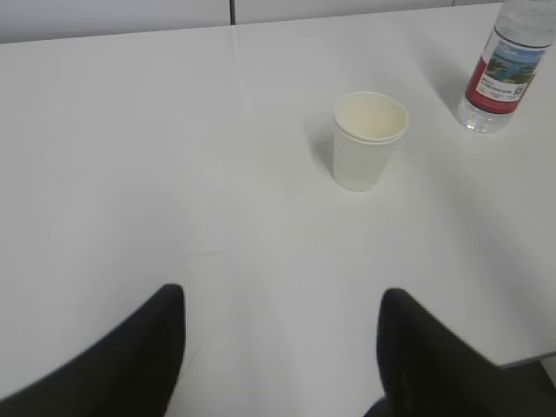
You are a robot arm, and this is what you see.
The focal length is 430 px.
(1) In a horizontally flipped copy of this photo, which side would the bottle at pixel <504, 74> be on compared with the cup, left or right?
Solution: Left
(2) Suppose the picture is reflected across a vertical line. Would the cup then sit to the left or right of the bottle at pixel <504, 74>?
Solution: Right
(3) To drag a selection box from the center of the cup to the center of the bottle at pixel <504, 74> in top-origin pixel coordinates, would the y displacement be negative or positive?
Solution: Negative
